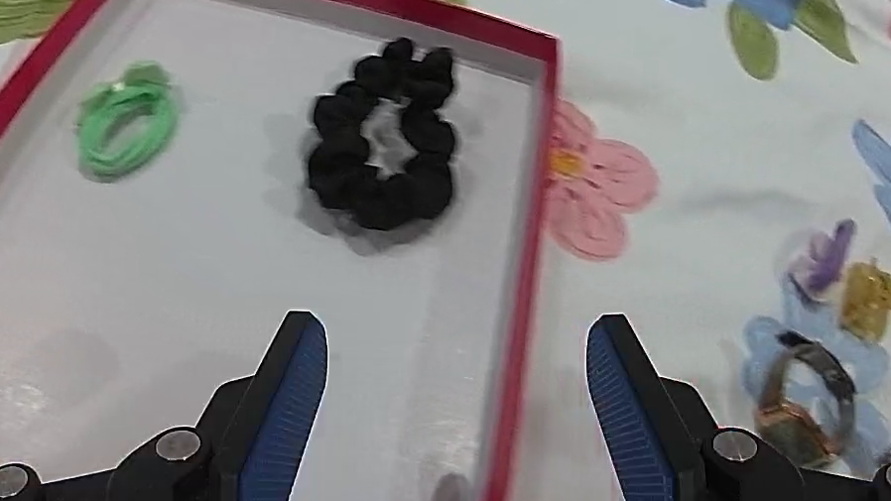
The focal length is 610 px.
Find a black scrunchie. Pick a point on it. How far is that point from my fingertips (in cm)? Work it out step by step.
Where the fingertips would meet: pixel (454, 332), depth ~ 13.1 cm
Black scrunchie: pixel (348, 185), depth ~ 21.3 cm
Ahead = object depth - fingertip depth = 21.3 - 13.1 = 8.2 cm
Right of the fingertips ~ -3.7 cm
Down from the fingertips ~ -3.0 cm
Total distance = sqrt(ahead**2 + right**2 + down**2) = sqrt(8.2**2 + (-3.7)**2 + (-3.0)**2) = 9.5 cm
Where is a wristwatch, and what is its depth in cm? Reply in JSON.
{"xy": [784, 422], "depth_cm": 21.2}
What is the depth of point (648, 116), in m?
0.296
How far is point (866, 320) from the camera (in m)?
0.268
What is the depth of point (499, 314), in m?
0.216
